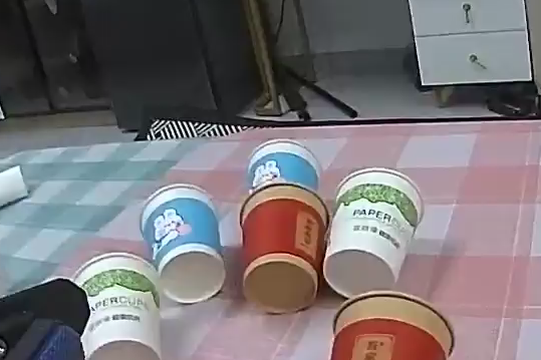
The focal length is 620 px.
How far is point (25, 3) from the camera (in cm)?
239.7
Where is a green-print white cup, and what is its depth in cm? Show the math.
Pixel: (379, 203)
Endpoints: (330, 227), (410, 240)
Apparent span = sqrt((410 - 330)**2 + (240 - 227)**2) = 81 px
Real span ~ 5.7 cm
Distance from the camera = focal length * real span / apparent span = 620 * 5.7 / 81 = 43.6 cm
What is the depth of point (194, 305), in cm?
48.1
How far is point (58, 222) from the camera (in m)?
0.860
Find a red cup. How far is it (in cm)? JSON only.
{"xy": [390, 338], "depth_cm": 29.8}
